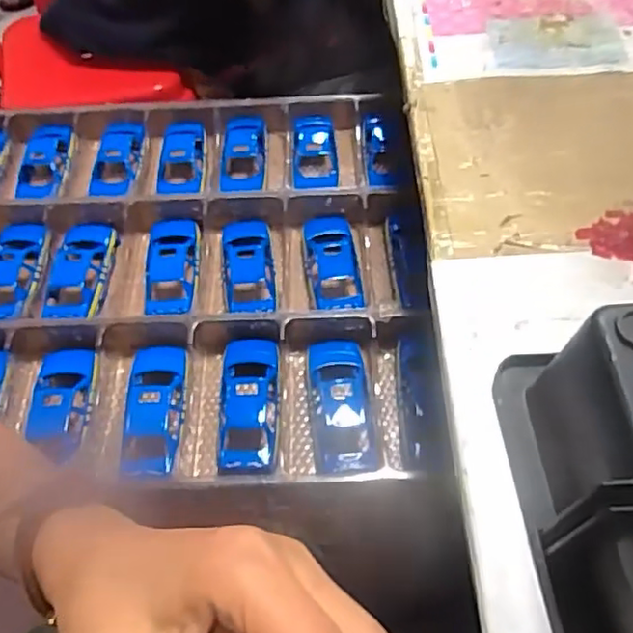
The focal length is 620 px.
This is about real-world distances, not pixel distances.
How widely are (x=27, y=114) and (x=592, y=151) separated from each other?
61.3 cm

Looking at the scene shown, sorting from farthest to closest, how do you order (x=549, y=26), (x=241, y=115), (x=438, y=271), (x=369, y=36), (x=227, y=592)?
(x=369, y=36) > (x=241, y=115) > (x=549, y=26) > (x=438, y=271) > (x=227, y=592)

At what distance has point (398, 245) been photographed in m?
0.601

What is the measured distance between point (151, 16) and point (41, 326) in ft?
1.935

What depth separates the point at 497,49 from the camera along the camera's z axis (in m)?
0.524

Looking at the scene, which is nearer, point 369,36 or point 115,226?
point 115,226

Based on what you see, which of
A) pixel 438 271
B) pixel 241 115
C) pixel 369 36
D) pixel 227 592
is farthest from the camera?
pixel 369 36

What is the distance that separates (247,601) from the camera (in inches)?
6.38

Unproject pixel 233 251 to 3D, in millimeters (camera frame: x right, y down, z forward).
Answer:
(-82, -64, 612)

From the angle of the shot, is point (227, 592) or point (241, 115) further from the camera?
point (241, 115)

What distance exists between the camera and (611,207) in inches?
16.59

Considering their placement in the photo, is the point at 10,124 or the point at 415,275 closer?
the point at 415,275

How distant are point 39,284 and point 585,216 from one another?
0.496m

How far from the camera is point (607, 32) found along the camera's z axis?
1.743 feet

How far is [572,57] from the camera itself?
20.43 inches

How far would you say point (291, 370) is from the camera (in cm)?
56.9

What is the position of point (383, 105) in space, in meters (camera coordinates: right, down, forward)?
(0.076, -0.240, 0.708)

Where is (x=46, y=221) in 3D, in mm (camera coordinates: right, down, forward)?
(-278, -98, 641)

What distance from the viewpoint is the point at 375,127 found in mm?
711

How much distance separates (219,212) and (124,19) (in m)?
0.487

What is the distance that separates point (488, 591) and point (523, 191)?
0.266 meters

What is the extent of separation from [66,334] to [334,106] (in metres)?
0.388

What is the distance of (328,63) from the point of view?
1003 mm
